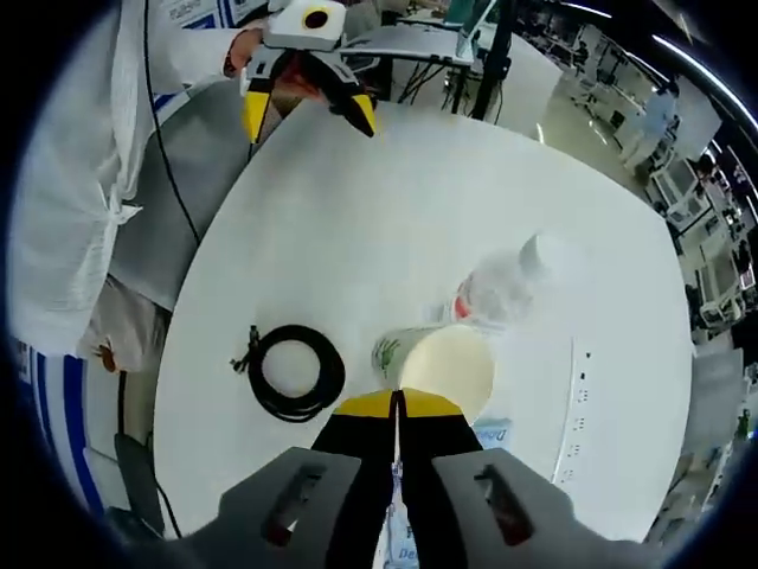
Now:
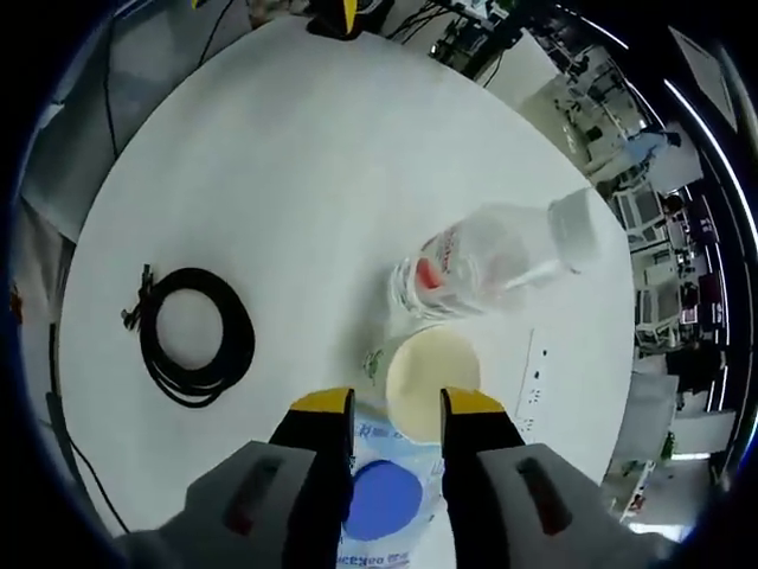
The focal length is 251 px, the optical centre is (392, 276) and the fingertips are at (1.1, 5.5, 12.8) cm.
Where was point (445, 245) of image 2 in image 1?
[466, 287]
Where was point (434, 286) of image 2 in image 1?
[465, 315]
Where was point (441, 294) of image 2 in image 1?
[471, 320]
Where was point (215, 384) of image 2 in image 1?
[314, 406]
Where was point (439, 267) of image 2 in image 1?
[466, 301]
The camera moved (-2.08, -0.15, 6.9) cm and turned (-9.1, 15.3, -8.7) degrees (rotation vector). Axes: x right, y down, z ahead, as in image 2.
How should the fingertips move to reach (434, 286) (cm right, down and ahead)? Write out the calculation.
Match in image 1: (465, 315)
Lens distortion: too large to triangulate
Depth by eye ≈ 14.1 cm
Right of the camera = (x - centre x) · depth / focal length = (434 - 392) · 14.1 / 251 = 2.4 cm
Down from the camera = (y - centre y) · depth / focal length = (286 - 276) · 14.1 / 251 = 0.6 cm
Offset = (right, down, depth) - fingertips = (2.4, 0.6, 14.1) - (1.1, 5.5, 12.8) = (1.3, -4.9, 1.3) cm
Would the fingertips close on that exact spot? no
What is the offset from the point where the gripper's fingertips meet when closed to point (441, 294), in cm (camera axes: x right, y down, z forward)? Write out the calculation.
Match in image 1: (471, 320)
Lens distortion: too large to triangulate
Depth by eye ≈ 13.8 cm
Right of the camera = (x - centre x) · depth / focal length = (441 - 392) · 13.8 / 251 = 2.7 cm
Down from the camera = (y - centre y) · depth / focal length = (294 - 276) · 13.8 / 251 = 1.0 cm
Offset = (right, down, depth) - fingertips = (2.7, 1.0, 13.8) - (1.1, 5.5, 12.8) = (1.6, -4.5, 1.0) cm
Would the fingertips close on that exact spot? no
